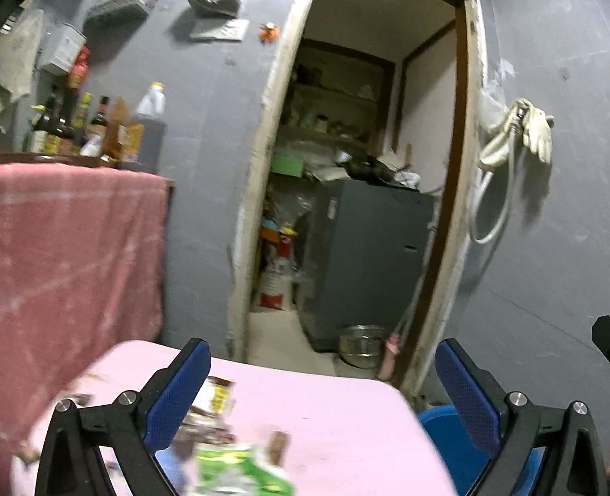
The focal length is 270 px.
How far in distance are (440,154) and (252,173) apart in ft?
3.49

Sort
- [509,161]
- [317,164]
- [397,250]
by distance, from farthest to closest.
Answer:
[317,164]
[397,250]
[509,161]

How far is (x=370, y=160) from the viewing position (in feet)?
4.10

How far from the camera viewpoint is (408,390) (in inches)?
37.69

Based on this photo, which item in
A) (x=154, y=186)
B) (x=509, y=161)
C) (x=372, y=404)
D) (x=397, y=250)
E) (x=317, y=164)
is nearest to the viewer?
(x=372, y=404)

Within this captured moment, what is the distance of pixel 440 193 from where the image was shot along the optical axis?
120.7cm

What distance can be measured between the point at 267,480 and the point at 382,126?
2.20 metres

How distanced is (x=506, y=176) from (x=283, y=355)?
1.23m

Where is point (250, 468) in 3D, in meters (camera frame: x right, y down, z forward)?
(-0.048, 0.179, 0.159)

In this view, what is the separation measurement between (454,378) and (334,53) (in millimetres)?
2384

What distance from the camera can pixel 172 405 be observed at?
6.9cm

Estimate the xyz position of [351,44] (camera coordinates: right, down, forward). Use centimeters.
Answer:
(34.7, -169.1, 169.5)

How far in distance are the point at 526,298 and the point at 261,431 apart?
82.0cm

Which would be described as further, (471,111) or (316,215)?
(316,215)

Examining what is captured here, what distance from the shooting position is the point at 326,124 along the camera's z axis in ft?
6.40

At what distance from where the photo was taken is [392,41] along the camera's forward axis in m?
1.51

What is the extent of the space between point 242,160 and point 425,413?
74.2 cm

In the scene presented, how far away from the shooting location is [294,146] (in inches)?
74.59

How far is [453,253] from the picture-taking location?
856mm

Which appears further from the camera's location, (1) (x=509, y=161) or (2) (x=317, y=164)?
(2) (x=317, y=164)

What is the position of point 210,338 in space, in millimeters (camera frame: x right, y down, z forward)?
(-307, 284, 778)

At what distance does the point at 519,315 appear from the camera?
61.7 cm

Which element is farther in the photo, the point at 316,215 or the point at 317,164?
the point at 317,164
